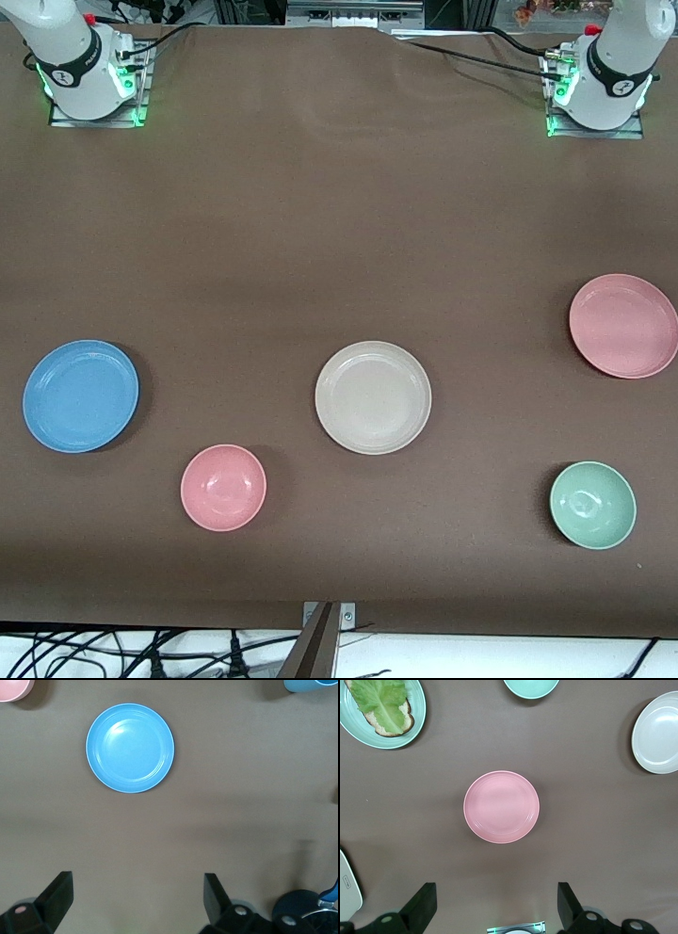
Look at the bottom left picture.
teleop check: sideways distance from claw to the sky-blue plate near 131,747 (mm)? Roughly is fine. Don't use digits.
Left: forty-two millimetres
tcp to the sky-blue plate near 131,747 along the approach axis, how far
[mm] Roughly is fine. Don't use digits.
Three hundred seventy-six millimetres
